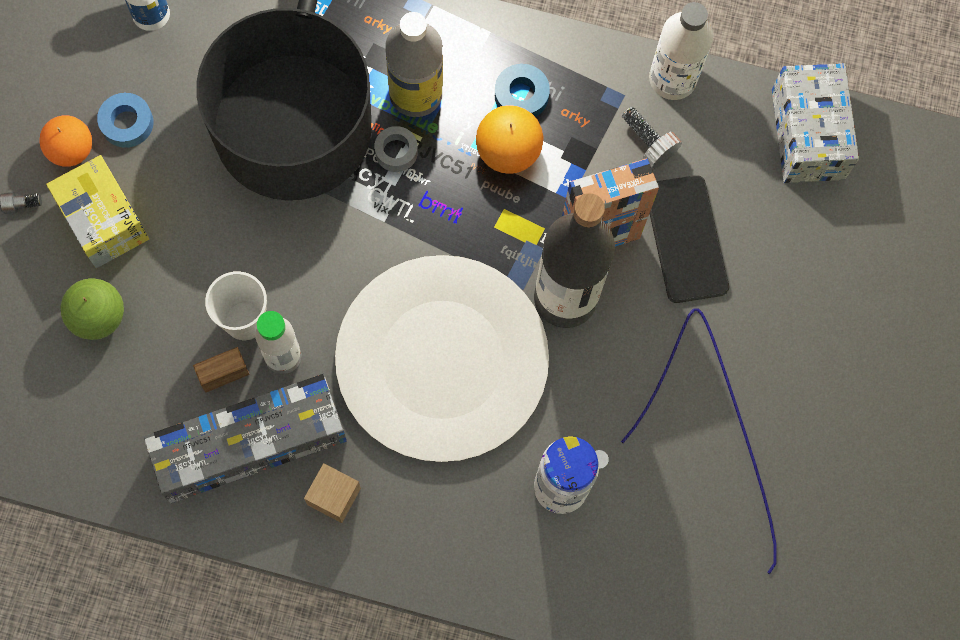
Tell me if the bottle seen at (574, 264) is nearer to the camera than 1m. (Y/N)
Answer:
N
From the viewpoint of this shot, is the box seen at (244, 439) under 0.78m away? (Y/N)
Answer:
N
From this vantage point, how far off is pixel (370, 244)? A rough figure will do.
Answer:
1.8m
So how far away from us is pixel (246, 85) in this picture? A rough figure will do.
Answer:
1.8m
Where along the depth axis is pixel (518, 466), counting from the camera? A rough figure will do.
Answer:
1.7m
how far away is pixel (445, 318) from the camera in this shot
A rough figure will do.
Answer:
1.8m
camera to pixel (793, 81) distance pls
A rough figure will do.
Answer:
1.8m
Quick one: depth of pixel (493, 52)? A rough figure will do.
Answer:
1.9m
